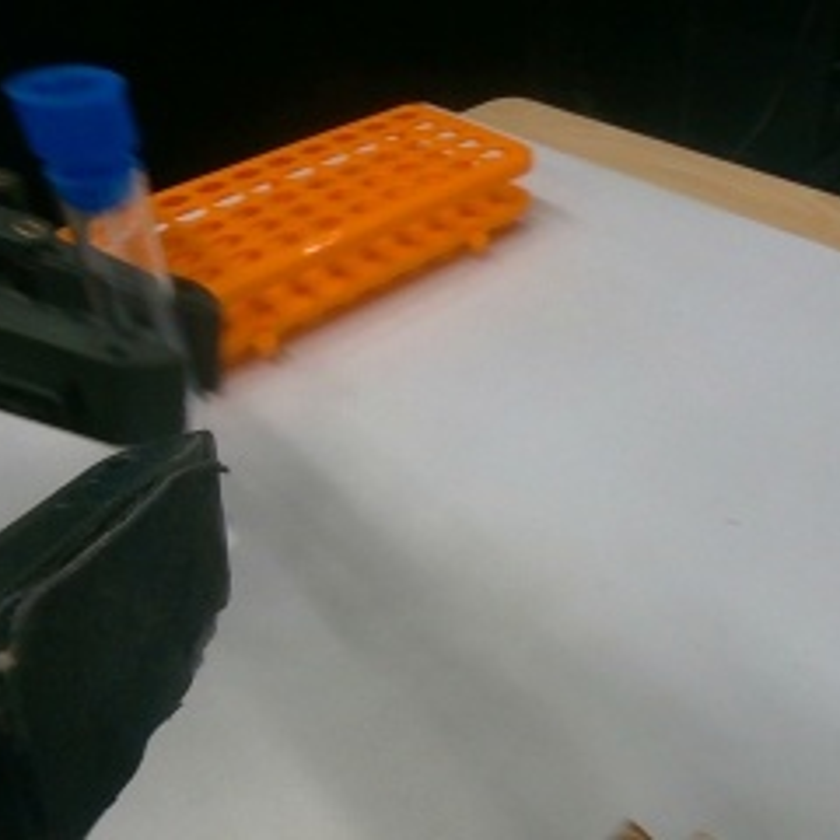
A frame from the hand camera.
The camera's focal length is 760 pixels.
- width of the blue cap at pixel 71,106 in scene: 0.016 m
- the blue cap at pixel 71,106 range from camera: 0.116 m
